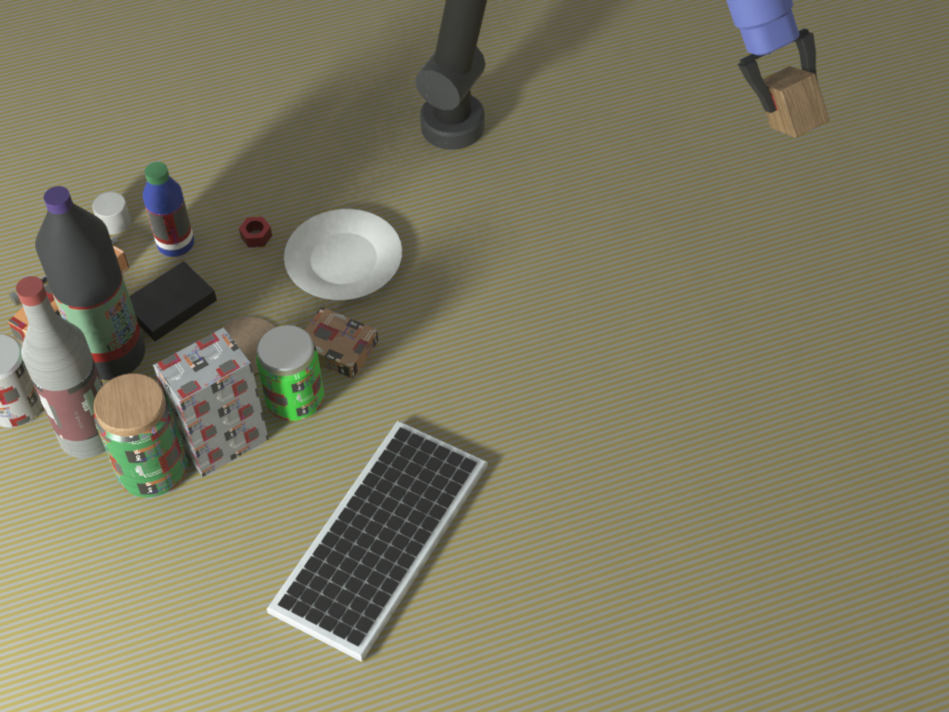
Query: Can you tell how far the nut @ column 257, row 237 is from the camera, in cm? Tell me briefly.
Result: I'd say 214 cm.
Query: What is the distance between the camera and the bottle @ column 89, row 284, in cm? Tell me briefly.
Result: About 187 cm.
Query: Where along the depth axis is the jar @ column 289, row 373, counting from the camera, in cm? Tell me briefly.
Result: The camera is 190 cm from the jar @ column 289, row 373.
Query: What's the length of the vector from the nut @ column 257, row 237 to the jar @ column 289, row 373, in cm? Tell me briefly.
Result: That's roughly 31 cm.
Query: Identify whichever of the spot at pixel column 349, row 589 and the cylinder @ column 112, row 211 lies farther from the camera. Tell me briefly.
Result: The cylinder @ column 112, row 211 is more distant.
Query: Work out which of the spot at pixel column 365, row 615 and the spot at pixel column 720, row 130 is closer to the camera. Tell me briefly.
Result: The spot at pixel column 365, row 615, it seems.
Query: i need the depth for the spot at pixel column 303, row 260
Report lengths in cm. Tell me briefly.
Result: About 212 cm from the camera.
